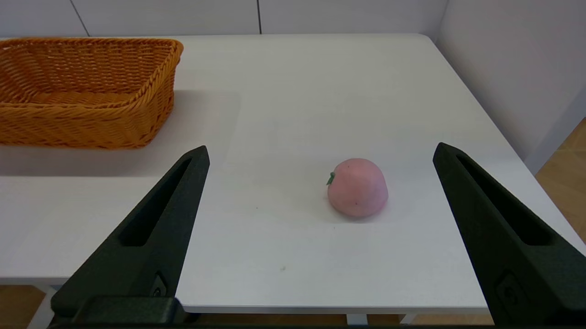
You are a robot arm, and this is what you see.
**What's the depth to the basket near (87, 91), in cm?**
roughly 48.2 cm

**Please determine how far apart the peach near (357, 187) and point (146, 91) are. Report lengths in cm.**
roughly 26.5 cm

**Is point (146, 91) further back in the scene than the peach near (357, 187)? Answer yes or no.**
yes

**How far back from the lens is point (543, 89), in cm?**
roughly 36.0 cm

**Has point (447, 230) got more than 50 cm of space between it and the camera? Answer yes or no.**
no

